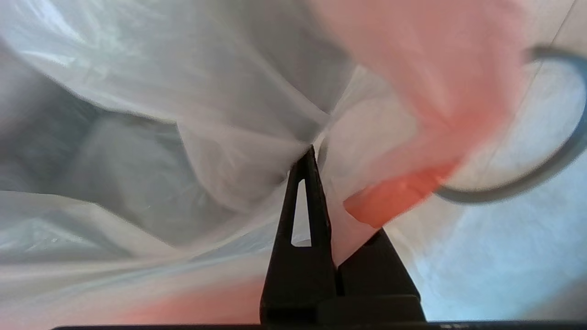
distance from camera to the surface at column 525, row 243: 634 millimeters
the surface at column 516, row 282 vs the surface at column 565, row 122 farther: the surface at column 516, row 282
the surface at column 543, row 169 range from camera: 502 millimeters
sensor-to-surface at column 564, row 177 distance: 527 millimeters
